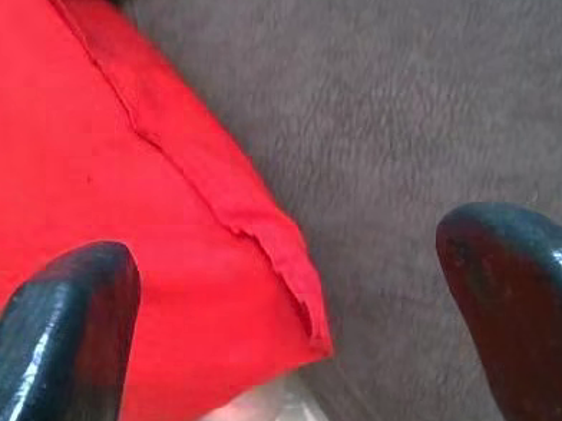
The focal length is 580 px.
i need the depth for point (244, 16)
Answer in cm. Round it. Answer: Depth: 29 cm.
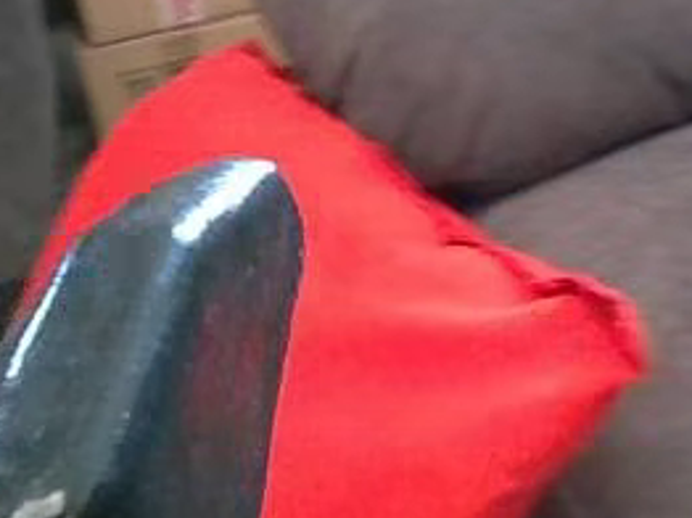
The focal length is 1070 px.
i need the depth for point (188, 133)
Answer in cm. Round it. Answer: Depth: 47 cm.
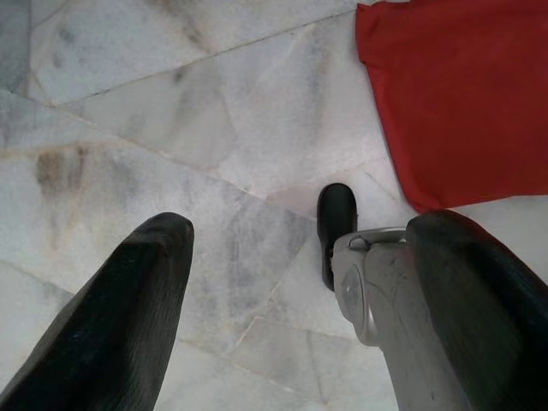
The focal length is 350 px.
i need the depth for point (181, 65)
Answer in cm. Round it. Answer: Depth: 63 cm.
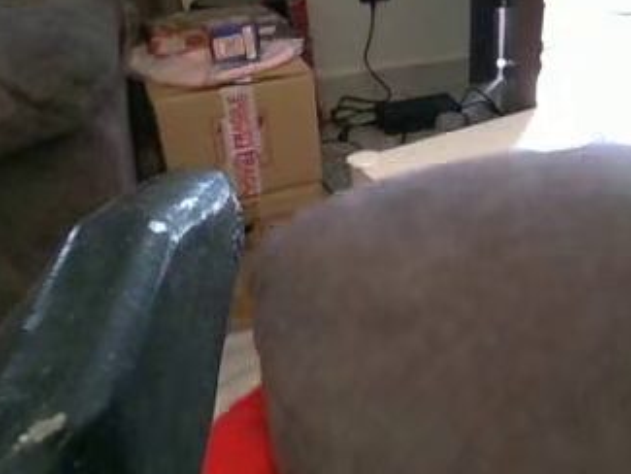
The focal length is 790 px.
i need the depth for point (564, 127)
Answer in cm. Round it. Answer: Depth: 103 cm.
